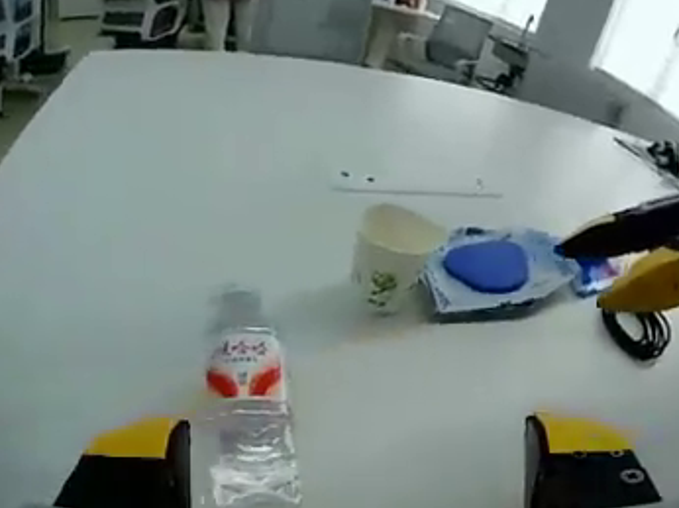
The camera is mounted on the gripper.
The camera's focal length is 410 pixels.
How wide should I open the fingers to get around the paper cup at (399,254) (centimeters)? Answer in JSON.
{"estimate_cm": 5.7}
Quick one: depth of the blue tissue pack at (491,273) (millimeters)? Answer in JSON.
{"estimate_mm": 431}
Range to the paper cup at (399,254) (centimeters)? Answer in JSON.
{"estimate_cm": 31.6}
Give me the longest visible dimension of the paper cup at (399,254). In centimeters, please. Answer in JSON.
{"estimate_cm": 8.3}
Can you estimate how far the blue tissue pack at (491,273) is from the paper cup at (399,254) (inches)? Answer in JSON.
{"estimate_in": 6.4}
